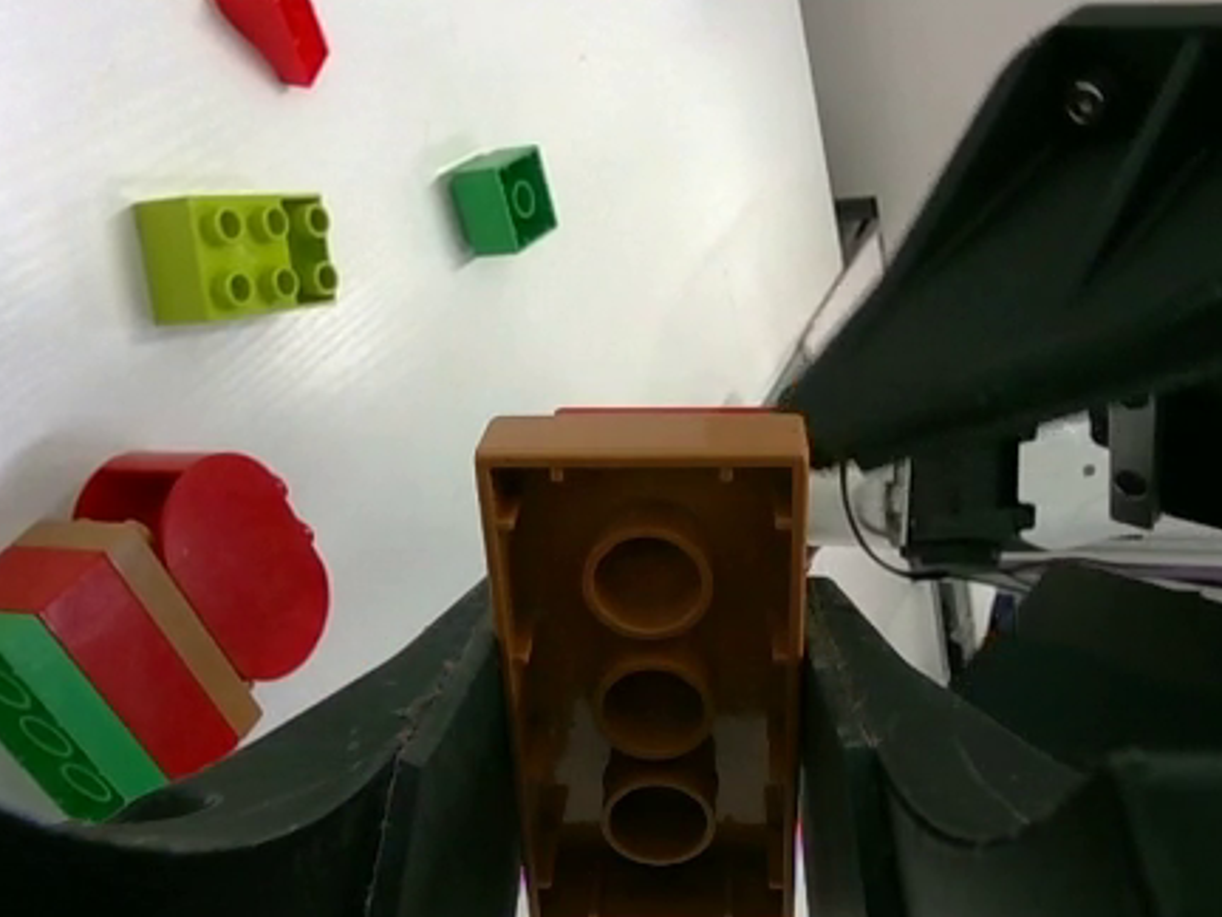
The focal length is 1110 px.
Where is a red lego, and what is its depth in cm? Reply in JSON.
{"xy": [264, 1], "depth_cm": 29.9}
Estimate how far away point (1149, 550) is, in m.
0.57
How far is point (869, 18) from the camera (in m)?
0.81
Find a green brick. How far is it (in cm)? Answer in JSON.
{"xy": [1, 660], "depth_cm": 22.2}
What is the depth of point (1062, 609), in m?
0.20
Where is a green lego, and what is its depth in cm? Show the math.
Position in the image: (496, 188)
Opposite edges: (490, 153), (514, 249)
Size in the image = √((514 - 490)² + (249 - 153)²) = 99 px
Physical size ≈ 3.4 cm
Distance from the camera = focal length · physical size / size in the image = 1110 · 3.4 / 99 = 38.1 cm
